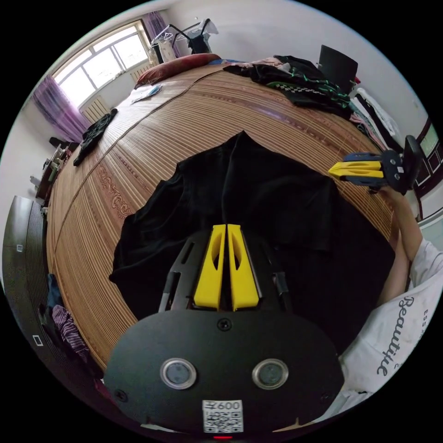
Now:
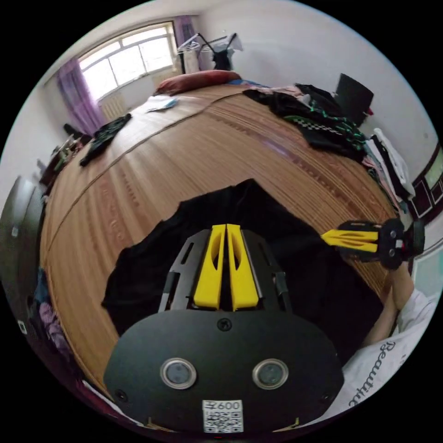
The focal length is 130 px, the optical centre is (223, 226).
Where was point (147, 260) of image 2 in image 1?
[152, 221]
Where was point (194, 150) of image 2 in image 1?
[185, 122]
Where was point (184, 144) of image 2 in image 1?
[174, 119]
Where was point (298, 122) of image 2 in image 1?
[280, 87]
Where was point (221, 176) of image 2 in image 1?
[213, 138]
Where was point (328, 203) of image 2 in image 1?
[319, 150]
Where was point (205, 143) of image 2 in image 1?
[194, 115]
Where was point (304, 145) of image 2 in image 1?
[288, 104]
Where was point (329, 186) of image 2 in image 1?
[318, 136]
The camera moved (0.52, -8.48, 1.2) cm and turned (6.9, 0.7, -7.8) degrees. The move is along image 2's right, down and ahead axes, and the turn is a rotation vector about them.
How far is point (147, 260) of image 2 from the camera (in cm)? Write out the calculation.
Same point in image 1: (152, 221)
Lens distortion: too large to triangulate
Estimated depth ≈ 27.5 cm
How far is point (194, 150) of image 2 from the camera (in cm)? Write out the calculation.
Same point in image 1: (185, 122)
Lens distortion: too large to triangulate
Estimated depth ≈ 41.3 cm
